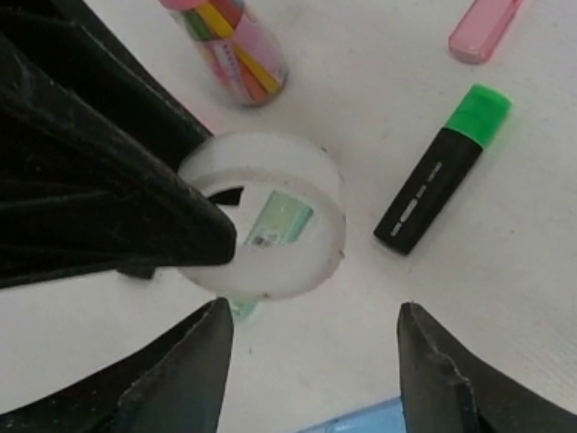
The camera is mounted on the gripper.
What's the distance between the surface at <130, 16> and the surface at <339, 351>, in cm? It comes to 32.1 cm.
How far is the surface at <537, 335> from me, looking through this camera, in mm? 285 mm, roughly.
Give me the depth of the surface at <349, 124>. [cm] 37.5 cm.
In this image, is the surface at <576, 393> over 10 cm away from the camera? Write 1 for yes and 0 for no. 1
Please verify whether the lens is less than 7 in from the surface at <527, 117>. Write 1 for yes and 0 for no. 0
